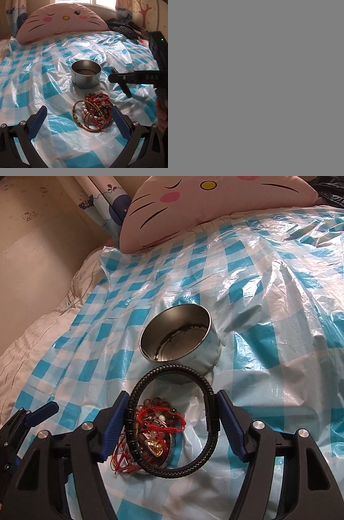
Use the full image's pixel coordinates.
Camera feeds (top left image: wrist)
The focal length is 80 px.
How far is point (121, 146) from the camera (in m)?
0.10
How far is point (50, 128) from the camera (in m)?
0.14
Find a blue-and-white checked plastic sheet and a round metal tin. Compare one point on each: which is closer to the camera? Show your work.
Blue-and-white checked plastic sheet: at (27, 77), depth ≈ 26.7 cm
Round metal tin: at (85, 82), depth ≈ 23.1 cm
Depths: 23.1 < 26.7
Closer: round metal tin
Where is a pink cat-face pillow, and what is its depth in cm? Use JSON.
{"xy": [63, 19], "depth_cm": 61.7}
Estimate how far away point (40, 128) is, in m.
0.14
